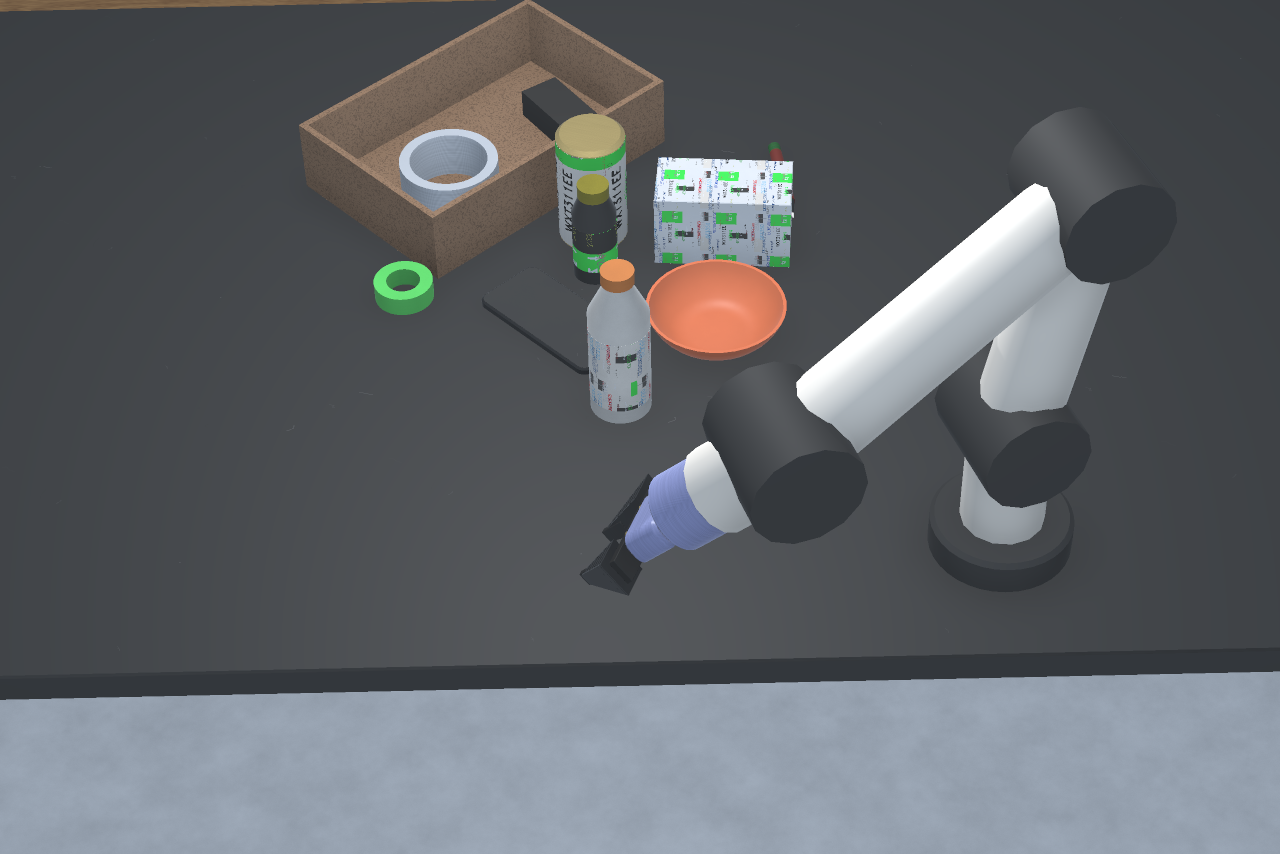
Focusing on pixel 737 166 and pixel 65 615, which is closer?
pixel 65 615

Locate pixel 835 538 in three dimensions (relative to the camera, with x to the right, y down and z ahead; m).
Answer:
(0.167, 0.095, 2.236)

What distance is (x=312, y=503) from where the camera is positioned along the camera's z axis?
2.277 meters

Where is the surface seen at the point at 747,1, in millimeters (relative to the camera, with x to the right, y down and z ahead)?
(115, -457, 2807)

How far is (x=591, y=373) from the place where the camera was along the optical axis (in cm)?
232.1

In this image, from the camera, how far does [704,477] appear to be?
195.2 centimetres

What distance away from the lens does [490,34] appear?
2.665 meters

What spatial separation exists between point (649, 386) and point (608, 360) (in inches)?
2.41

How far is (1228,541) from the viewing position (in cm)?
222.6

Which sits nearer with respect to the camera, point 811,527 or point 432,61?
point 811,527

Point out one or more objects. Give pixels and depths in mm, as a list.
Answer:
- can (587,156): 2428 mm

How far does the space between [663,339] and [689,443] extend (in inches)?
4.40

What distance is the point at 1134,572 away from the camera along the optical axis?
2.202 metres

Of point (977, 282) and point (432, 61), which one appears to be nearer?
point (977, 282)

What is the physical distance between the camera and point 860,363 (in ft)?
6.322

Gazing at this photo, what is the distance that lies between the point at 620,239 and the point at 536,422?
25.5 centimetres

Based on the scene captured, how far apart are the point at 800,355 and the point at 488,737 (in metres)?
0.743

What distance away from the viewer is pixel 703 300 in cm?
244.9
